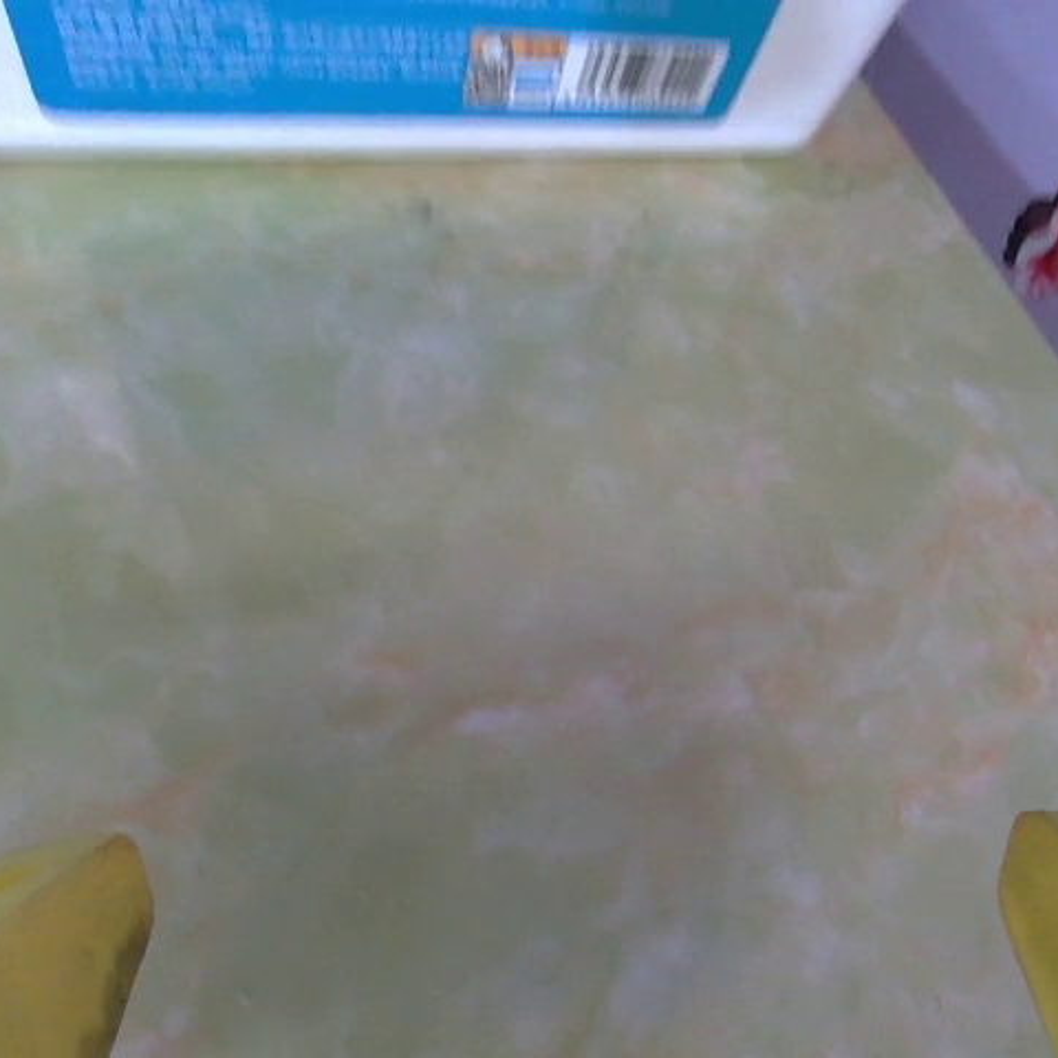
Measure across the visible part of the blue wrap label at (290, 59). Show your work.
True span ≈ 18.1 cm
Edges: (23, 59), (752, 59)
Span in pixels = 752 - 23 = 729 px
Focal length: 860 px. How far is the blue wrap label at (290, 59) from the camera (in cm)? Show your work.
Depth = focal length × true span / span in pixels = 860 × 18.1 / 729 = 21.4 cm
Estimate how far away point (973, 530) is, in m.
0.225
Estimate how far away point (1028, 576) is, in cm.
22.2
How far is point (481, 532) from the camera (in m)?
0.190
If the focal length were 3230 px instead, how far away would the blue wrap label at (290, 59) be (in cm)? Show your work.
Depth = focal length × true span / span in pixels = 3230 × 18.1 / 729 = 80.2 cm
